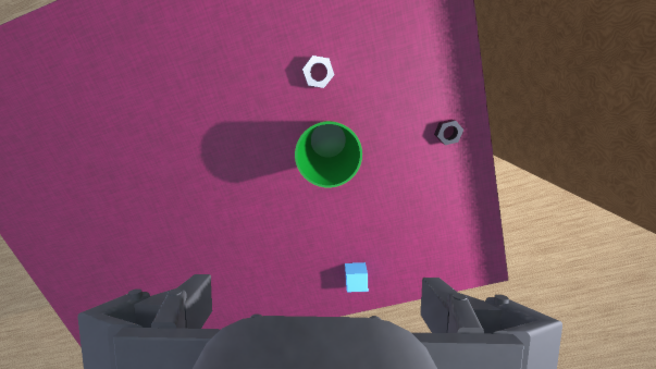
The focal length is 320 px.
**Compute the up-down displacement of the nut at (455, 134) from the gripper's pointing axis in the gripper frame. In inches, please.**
3.3 inches up

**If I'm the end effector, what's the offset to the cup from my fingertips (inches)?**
0.8 inches right, 2.1 inches up, 14.5 inches forward

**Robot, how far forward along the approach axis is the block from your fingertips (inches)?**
approx. 14.9 inches

